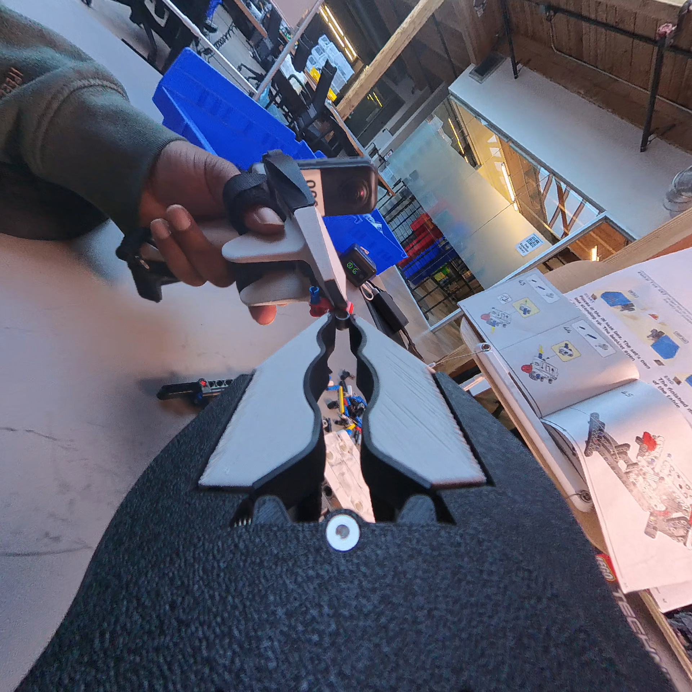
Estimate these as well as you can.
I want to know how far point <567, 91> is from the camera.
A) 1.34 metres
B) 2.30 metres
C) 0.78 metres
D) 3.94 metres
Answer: D) 3.94 metres
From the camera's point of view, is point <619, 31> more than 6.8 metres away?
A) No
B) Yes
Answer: A) No
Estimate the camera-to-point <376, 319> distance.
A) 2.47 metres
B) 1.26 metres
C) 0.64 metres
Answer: C) 0.64 metres
